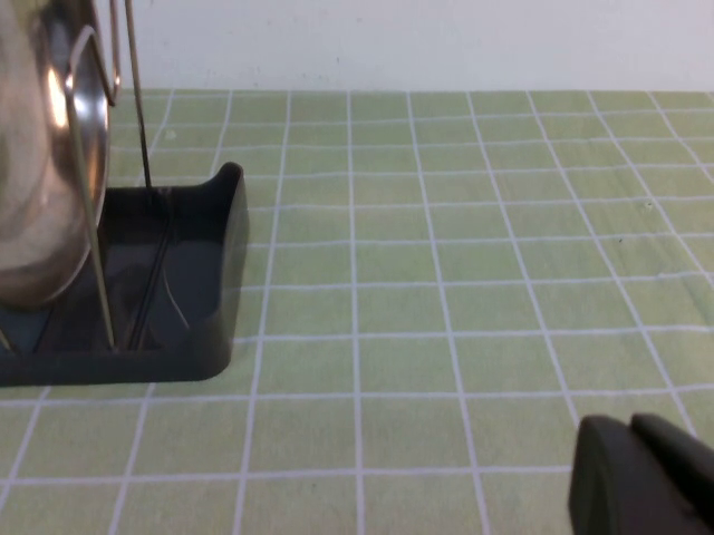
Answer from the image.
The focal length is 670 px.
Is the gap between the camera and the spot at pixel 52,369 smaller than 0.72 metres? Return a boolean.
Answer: True
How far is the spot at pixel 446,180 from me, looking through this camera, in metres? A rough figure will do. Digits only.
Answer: 0.51
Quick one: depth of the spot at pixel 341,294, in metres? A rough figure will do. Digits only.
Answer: 0.40
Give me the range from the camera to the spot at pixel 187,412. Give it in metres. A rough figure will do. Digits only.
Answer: 0.33
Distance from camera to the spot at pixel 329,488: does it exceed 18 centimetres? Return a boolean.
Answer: True
